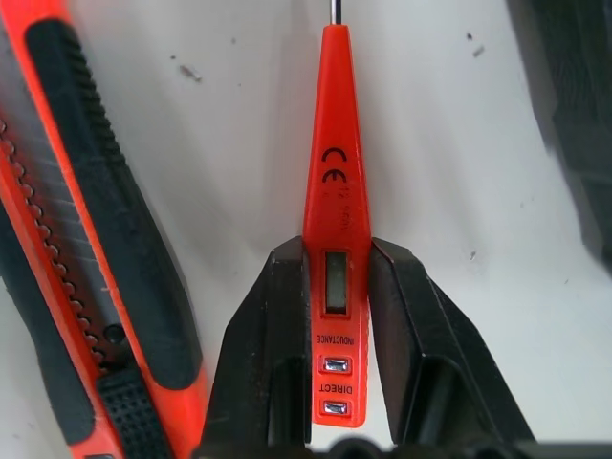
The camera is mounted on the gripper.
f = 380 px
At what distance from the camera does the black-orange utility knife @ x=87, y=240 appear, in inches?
roughly 3.6 in
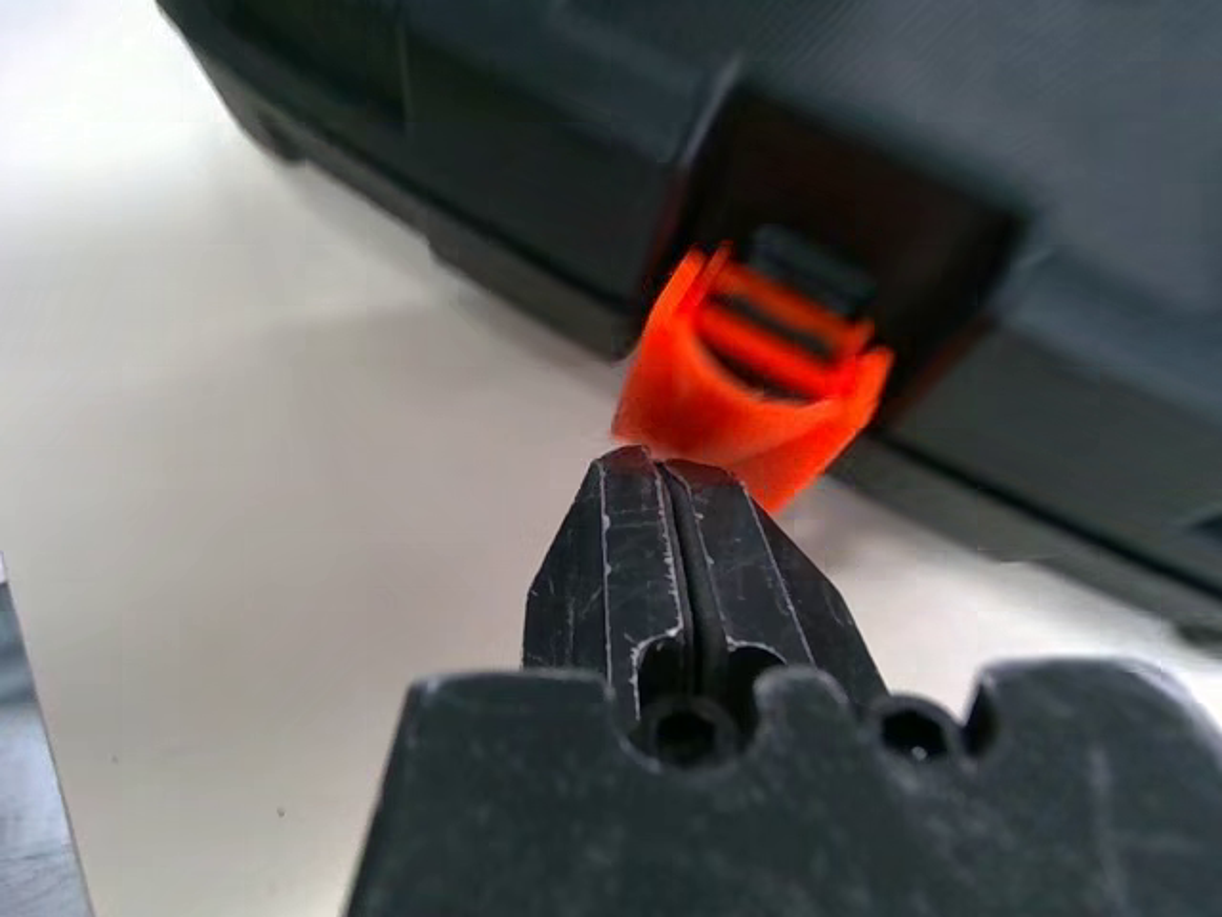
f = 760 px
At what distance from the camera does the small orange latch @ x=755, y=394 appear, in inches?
roughly 3.7 in
